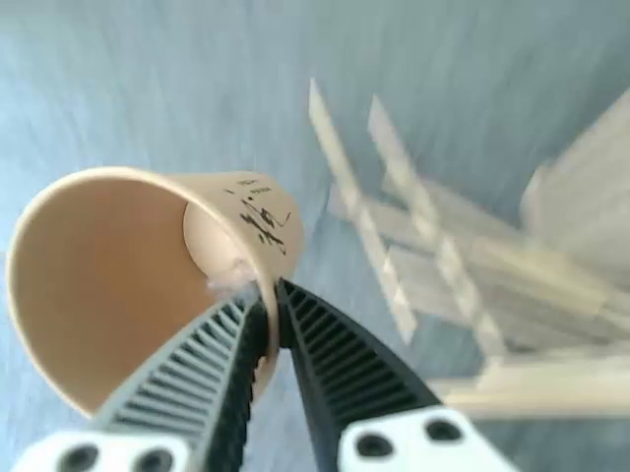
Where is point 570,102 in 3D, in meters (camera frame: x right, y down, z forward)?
(0.181, -0.096, 0.314)

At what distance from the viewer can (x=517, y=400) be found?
0.278 metres

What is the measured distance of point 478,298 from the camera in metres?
0.299

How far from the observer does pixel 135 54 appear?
0.383 metres

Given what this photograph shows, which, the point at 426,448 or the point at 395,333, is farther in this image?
the point at 395,333

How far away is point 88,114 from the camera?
1.254 feet

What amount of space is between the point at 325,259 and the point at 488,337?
0.404ft

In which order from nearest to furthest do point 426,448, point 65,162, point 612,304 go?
1. point 426,448
2. point 612,304
3. point 65,162

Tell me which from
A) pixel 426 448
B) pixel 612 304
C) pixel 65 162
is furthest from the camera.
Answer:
pixel 65 162

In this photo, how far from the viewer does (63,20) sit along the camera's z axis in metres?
0.399

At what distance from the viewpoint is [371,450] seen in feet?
0.249

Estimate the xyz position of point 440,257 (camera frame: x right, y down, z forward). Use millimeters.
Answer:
(89, 13, 310)

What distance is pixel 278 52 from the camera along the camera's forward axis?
0.362m

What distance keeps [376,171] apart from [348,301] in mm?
99

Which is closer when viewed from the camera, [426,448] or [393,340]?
[426,448]

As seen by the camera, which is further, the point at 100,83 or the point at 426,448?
the point at 100,83

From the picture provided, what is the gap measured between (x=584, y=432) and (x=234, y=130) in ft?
1.062

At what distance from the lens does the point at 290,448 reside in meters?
0.305

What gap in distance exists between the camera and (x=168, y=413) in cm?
8.5

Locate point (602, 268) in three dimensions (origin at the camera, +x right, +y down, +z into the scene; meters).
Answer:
(0.184, 0.019, 0.284)

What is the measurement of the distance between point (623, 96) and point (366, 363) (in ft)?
1.026

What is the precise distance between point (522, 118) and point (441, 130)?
5.6 cm

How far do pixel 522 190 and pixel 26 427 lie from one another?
1.340 feet
